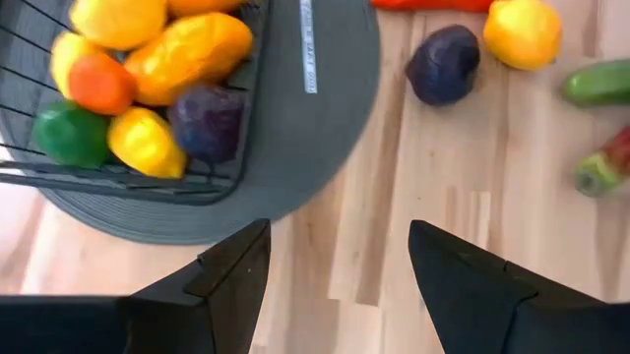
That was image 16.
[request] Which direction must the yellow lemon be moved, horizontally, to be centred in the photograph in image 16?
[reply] Left.
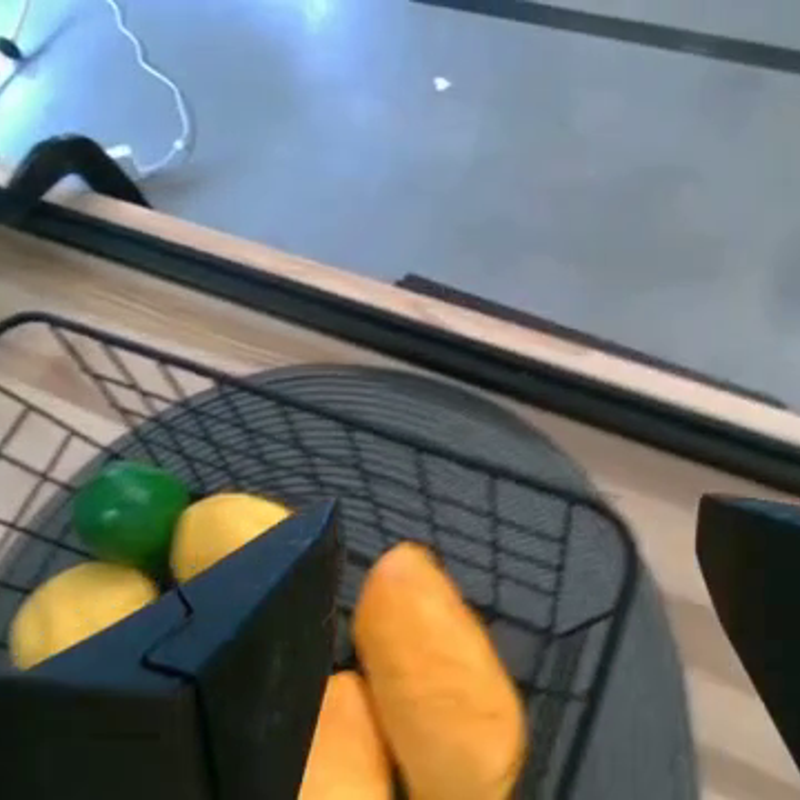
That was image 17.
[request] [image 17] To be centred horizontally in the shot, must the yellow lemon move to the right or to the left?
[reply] Right.
